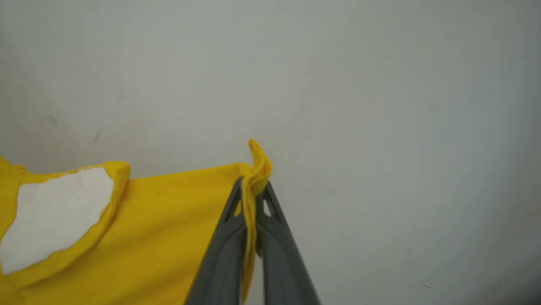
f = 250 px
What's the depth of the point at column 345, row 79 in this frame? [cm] Maybe 33.1 centimetres.
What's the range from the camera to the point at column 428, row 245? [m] 0.461 metres.
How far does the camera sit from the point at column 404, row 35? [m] Close to 0.314 metres.
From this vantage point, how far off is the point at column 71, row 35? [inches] Roughly 11.2 inches from the viewpoint.
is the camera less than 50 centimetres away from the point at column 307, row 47 Yep
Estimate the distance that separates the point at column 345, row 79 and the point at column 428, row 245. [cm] They're about 34.8 centimetres apart.
